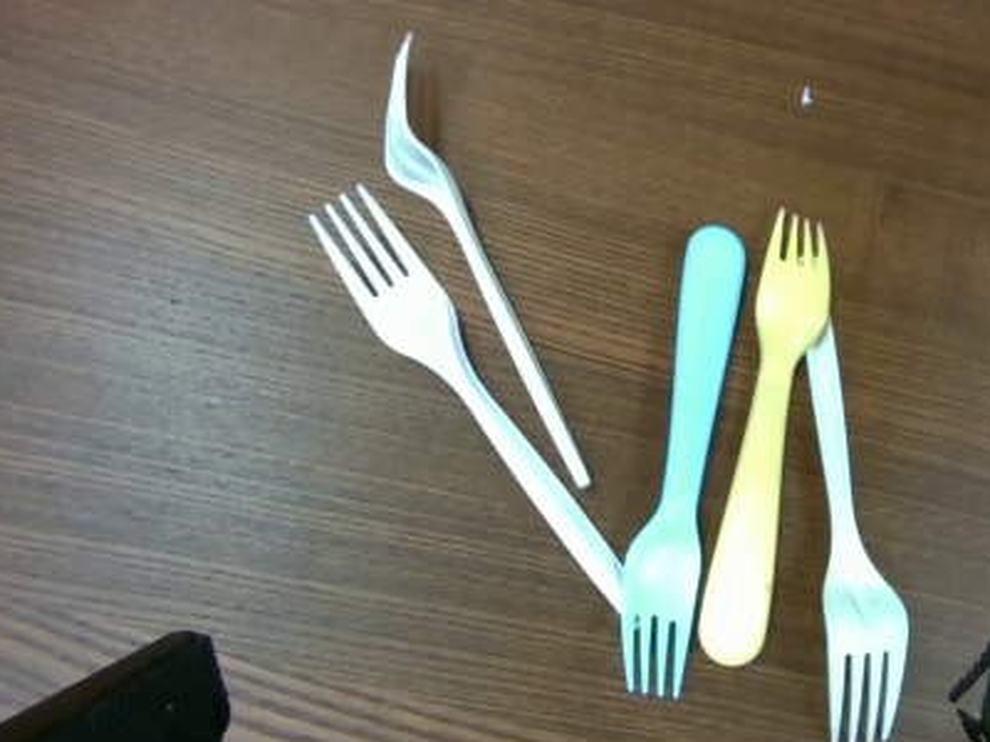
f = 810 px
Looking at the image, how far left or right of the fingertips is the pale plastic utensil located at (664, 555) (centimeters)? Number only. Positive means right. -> +1.9
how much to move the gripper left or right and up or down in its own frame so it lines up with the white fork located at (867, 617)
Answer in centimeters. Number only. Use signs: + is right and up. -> [+8.5, -11.0]
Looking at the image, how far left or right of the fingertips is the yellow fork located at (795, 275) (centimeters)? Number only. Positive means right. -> +6.6
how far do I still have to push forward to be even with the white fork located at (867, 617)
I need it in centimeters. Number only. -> 13.2
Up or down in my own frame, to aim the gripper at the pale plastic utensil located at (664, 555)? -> down
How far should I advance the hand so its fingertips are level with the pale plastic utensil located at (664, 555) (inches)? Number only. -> 5.5
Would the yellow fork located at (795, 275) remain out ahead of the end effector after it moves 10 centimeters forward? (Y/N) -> Y.
